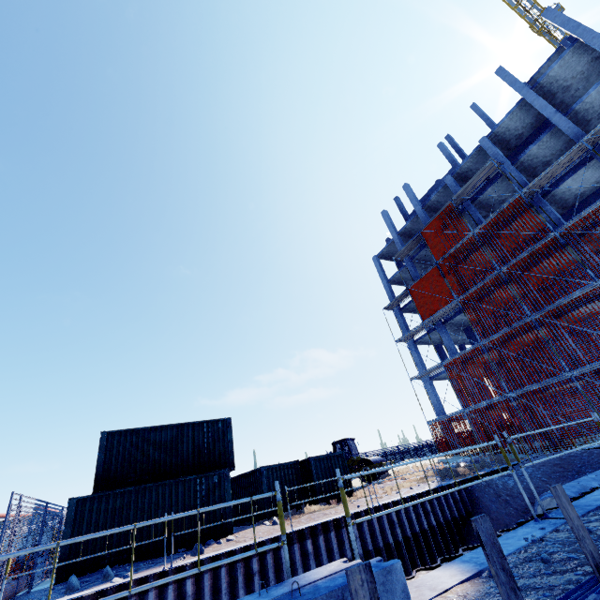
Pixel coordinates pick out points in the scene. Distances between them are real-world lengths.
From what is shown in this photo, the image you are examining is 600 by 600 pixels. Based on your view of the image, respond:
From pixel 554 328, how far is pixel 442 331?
9.77 m

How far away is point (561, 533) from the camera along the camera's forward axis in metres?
4.39

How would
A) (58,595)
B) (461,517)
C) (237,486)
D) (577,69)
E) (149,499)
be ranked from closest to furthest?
(58,595), (149,499), (461,517), (237,486), (577,69)

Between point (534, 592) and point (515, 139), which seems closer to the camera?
point (534, 592)

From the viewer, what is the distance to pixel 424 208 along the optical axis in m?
32.2

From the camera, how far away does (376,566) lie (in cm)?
295

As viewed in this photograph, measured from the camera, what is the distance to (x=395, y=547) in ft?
38.9

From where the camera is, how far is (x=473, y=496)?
14312 mm

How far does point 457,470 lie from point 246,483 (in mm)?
12542

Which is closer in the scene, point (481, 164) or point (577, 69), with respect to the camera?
point (577, 69)

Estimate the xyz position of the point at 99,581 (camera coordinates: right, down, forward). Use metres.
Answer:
(-6.25, 8.80, 9.37)

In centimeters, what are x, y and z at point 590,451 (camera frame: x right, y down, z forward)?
(1513, 789, 1564)

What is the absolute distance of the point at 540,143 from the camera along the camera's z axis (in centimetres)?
2289

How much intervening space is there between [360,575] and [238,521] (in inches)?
795

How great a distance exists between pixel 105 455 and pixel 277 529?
841 centimetres

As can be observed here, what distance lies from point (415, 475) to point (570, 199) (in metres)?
23.3

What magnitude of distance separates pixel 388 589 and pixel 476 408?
24.7 meters

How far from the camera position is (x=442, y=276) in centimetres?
2934

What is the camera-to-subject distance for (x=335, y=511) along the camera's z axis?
13.3 metres

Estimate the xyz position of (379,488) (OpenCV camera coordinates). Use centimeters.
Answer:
(457, 1090, 1731)

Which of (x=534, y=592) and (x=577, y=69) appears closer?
(x=534, y=592)

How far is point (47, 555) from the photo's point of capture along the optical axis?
1256 cm

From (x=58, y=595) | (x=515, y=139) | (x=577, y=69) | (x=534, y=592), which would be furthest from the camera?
(x=515, y=139)
